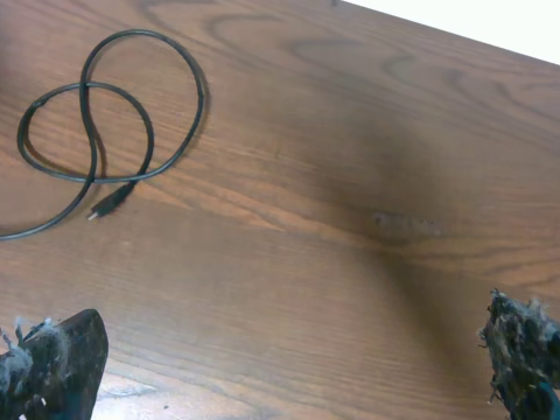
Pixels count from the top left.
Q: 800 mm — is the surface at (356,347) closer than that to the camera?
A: yes
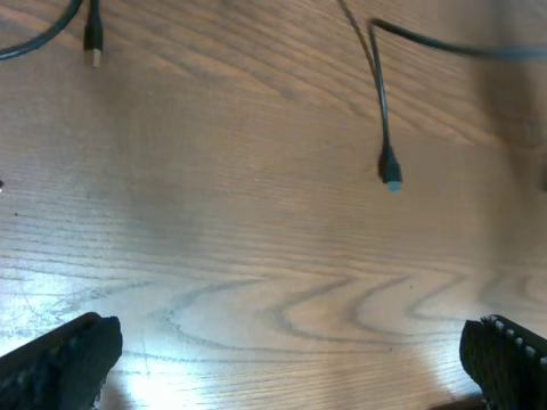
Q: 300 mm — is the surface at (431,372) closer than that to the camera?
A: no
